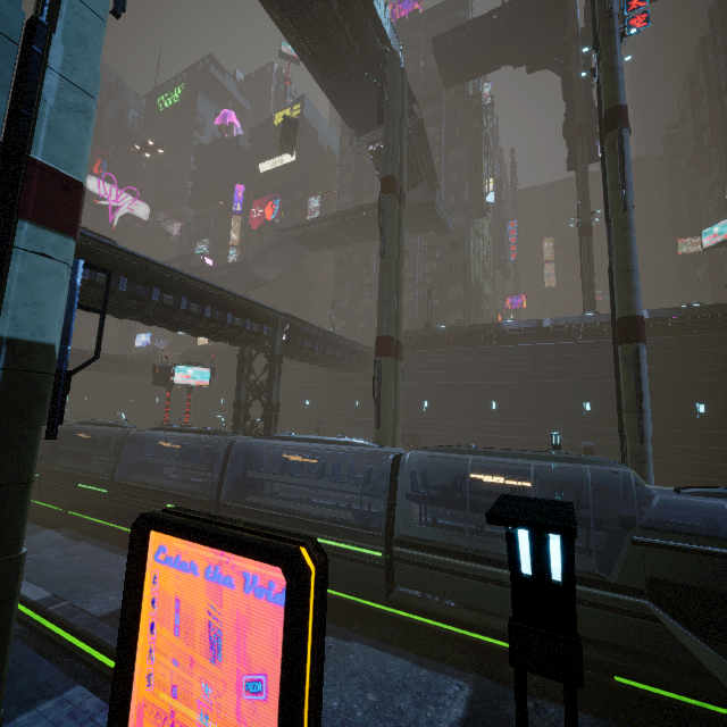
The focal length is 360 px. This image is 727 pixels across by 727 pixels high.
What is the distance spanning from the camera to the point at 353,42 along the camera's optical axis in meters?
22.3

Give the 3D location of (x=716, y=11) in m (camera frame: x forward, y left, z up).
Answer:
(46.91, -45.51, 45.37)

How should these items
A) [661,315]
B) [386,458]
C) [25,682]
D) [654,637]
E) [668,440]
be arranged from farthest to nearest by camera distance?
[661,315] → [668,440] → [386,458] → [654,637] → [25,682]

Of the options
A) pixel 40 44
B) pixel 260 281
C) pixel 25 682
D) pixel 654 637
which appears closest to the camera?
pixel 40 44

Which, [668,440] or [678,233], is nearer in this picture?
[668,440]

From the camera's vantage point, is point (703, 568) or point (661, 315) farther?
point (661, 315)

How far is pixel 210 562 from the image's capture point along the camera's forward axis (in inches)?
680

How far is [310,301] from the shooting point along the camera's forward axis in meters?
55.7

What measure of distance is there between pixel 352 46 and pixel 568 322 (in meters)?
23.4

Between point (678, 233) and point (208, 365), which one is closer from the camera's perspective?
point (208, 365)

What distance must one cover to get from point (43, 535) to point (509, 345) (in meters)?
32.1

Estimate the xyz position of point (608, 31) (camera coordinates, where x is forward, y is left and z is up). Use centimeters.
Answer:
(1576, -1061, 1440)

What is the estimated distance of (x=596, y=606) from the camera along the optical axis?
371 inches

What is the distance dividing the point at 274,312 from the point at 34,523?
19504 mm

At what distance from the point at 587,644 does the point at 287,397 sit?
104 feet

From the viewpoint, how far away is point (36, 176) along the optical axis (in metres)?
6.22

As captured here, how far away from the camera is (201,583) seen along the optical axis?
1523cm

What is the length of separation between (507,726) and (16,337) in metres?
13.1

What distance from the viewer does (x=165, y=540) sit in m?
4.31

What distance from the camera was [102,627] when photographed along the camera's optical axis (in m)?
10.7

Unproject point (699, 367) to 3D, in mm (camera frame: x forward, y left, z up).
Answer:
(22719, -20979, -248)

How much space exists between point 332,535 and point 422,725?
5.80 m

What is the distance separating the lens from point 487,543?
11.0m
